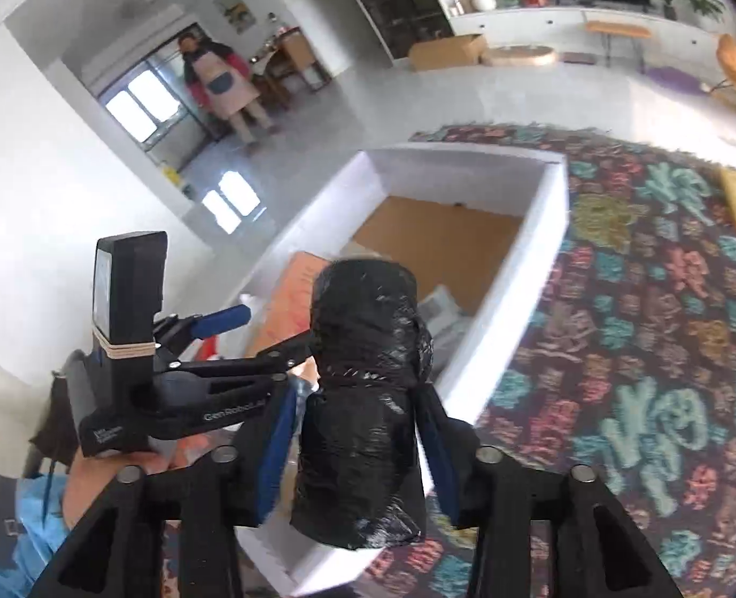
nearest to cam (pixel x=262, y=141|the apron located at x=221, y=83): apron located at x=221, y=83
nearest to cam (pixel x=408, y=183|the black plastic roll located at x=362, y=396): black plastic roll located at x=362, y=396
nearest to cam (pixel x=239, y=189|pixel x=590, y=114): pixel x=590, y=114
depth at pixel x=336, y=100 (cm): 289
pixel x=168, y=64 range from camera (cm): 294
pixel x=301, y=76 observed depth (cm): 331
